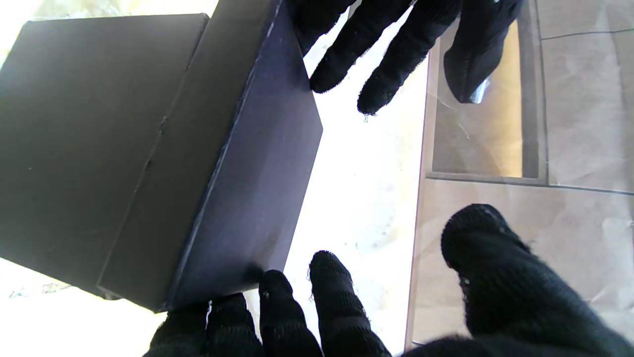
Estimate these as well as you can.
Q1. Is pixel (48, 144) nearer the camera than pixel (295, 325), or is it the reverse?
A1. Pixel (295, 325) is nearer.

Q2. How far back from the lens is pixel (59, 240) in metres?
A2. Close to 0.119 meters.

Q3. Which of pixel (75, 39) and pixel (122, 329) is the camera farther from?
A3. Pixel (122, 329) is further away.

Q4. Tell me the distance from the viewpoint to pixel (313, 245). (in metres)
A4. Its depth is about 0.453 meters.

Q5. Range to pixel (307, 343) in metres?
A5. I'd say 0.089 meters.

